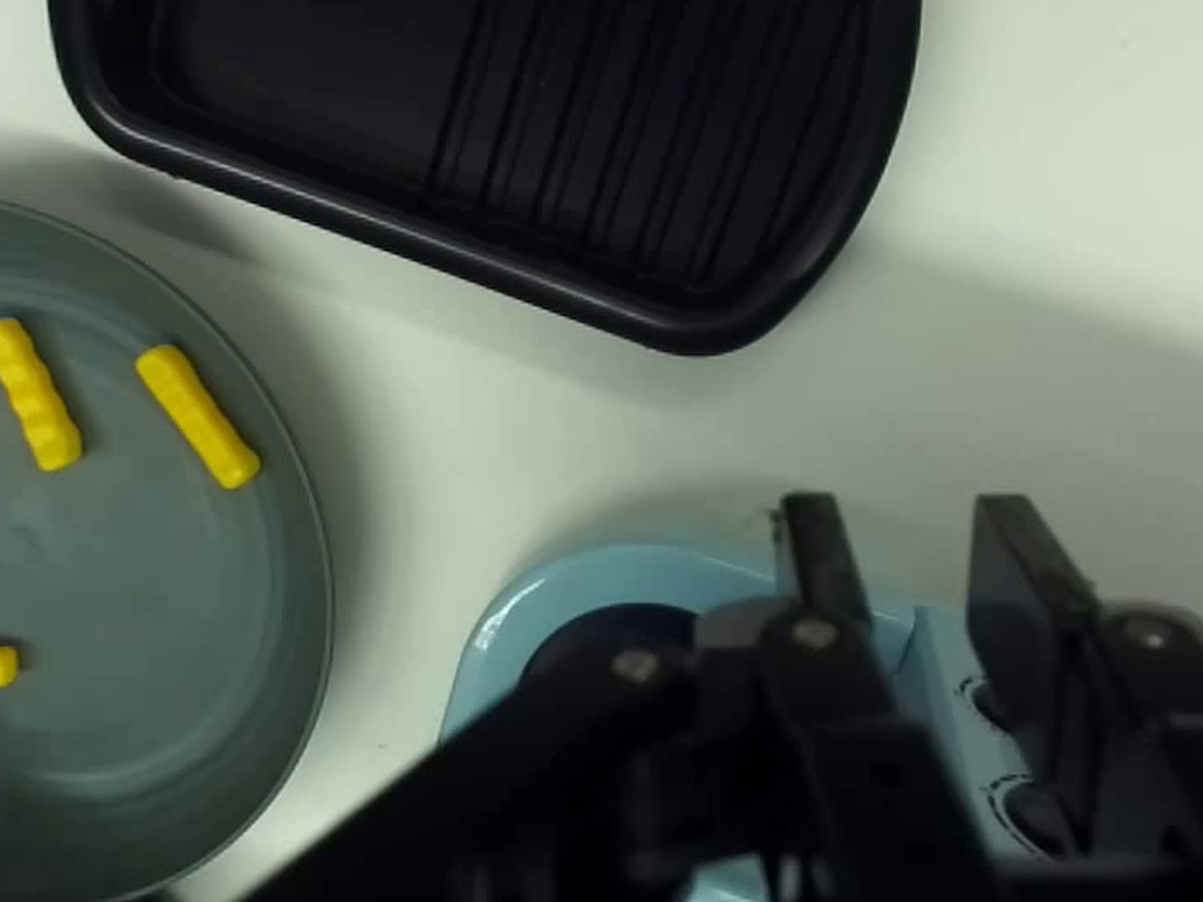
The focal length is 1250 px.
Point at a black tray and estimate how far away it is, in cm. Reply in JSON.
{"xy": [501, 28], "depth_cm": 39.2}
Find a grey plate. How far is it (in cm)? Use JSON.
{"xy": [76, 784], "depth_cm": 45.9}
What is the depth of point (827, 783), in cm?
9.6
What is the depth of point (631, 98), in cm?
39.3
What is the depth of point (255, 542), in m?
0.43
